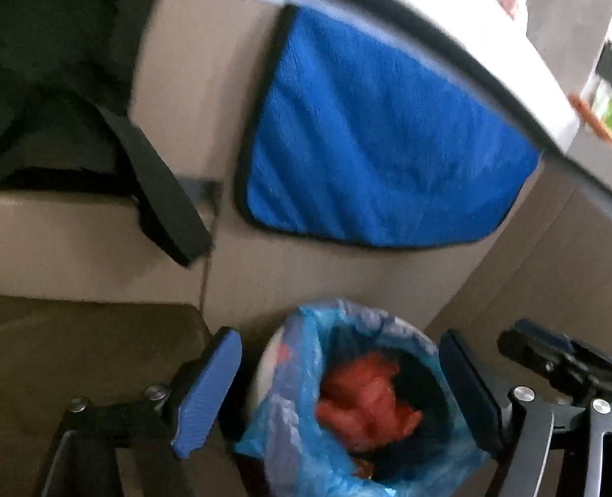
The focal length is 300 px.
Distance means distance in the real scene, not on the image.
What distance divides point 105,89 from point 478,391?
215mm

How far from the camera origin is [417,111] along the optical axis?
198 mm

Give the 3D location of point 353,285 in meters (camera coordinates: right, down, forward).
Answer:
(0.054, 0.042, 0.338)

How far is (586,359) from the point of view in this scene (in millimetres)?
143

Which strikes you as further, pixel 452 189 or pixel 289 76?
pixel 452 189

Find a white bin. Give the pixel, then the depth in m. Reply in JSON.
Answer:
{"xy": [262, 366], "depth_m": 0.242}

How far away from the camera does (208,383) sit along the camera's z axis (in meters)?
0.084

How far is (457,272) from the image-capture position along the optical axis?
423 millimetres

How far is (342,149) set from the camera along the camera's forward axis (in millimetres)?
202

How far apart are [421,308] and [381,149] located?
0.325 meters

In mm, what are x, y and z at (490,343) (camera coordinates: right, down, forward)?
(294, 156, 403)

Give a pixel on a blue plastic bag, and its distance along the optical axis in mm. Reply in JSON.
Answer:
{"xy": [317, 481], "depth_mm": 161}

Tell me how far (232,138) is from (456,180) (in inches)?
8.23

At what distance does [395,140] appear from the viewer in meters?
0.210

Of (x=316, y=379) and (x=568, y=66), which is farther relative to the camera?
(x=568, y=66)

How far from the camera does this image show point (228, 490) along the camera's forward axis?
153mm

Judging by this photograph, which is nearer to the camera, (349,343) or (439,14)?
(439,14)

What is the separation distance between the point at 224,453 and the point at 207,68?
25.4 centimetres

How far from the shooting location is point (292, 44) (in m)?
0.144
